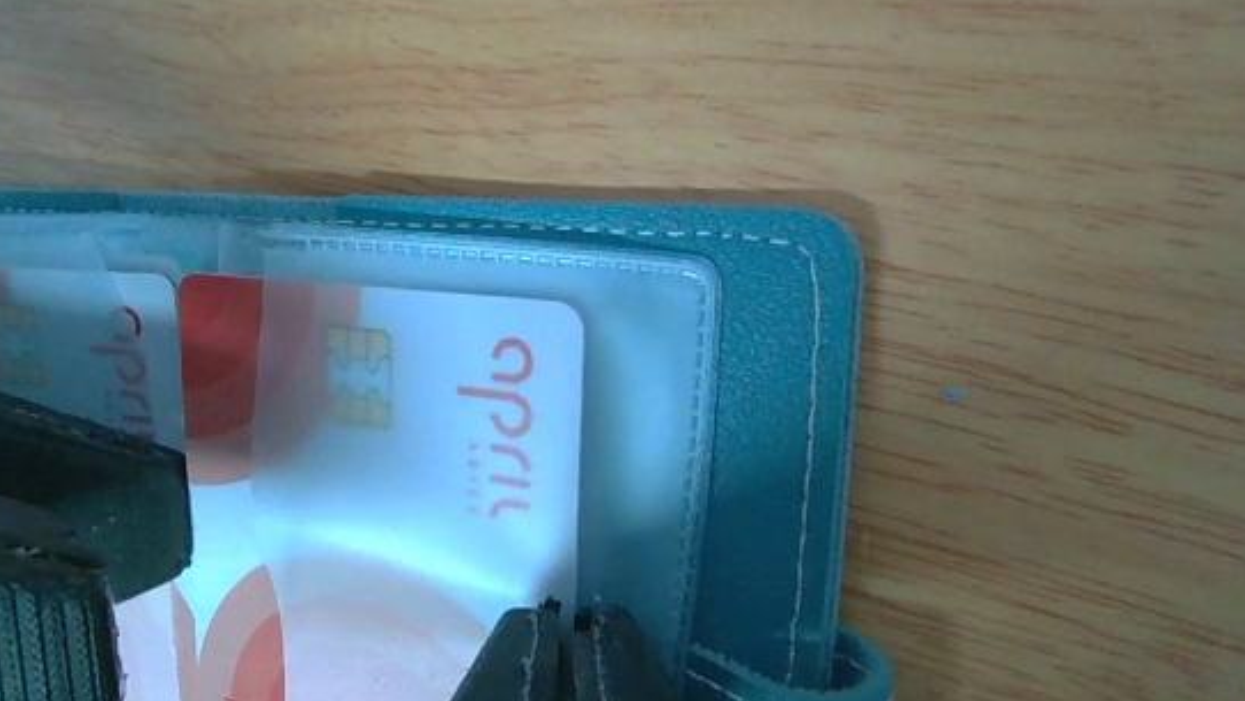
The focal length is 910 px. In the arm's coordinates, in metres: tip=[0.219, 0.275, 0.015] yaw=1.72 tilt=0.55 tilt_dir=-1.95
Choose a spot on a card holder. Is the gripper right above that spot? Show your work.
Card holder: pixel (789, 692)
Going straight down, the gripper lands at: (566, 656)
Gap right in the image ≈ 0.022 m
Gap up in the image ≈ 0.002 m
Image right, in the arm's axes = (cos(yaw), sin(yaw)) = (cos(1.72), sin(1.72)) = (-0.149, 0.989)
Image up, in the arm's axes = (-sin(yaw), cos(yaw)) = (-0.989, -0.149)
Move = gap right · image right + gap up · image up = 0.022 · (-0.149, 0.989) + 0.002 · (-0.989, -0.149) = (-0.005, 0.021) m
Goal = tip + move = (0.219, 0.275) + (-0.005, 0.021) = (0.214, 0.296) m
Length of the move = √((-0.005)² + 0.021²) = 0.022 m
Lined up (within 0.02 m)? 0.022 ≥ 0.02, so no
